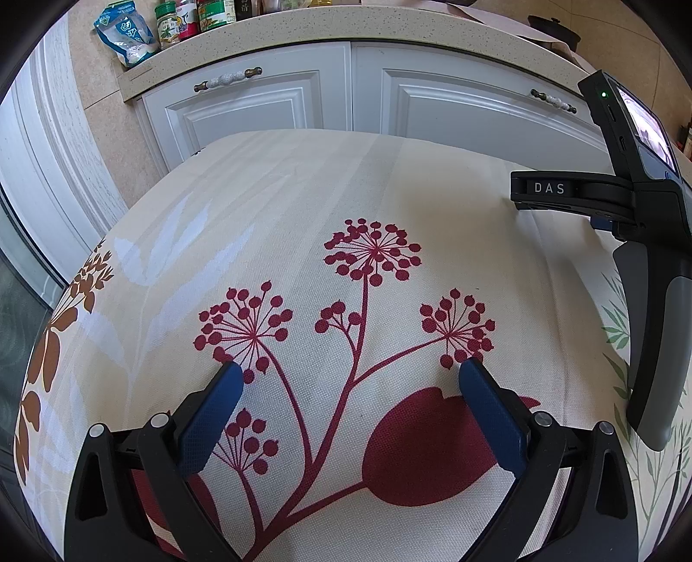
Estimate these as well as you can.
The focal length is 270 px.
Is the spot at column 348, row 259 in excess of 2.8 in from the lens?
yep

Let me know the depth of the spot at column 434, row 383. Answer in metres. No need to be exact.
approximately 0.11 m

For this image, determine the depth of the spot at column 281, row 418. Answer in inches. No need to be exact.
approximately 4 in

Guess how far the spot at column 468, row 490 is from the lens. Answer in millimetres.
approximately 78 mm

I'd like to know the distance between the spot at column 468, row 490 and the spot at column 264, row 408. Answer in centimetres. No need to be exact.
approximately 9 cm

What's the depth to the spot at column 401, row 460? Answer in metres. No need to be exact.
approximately 0.09 m

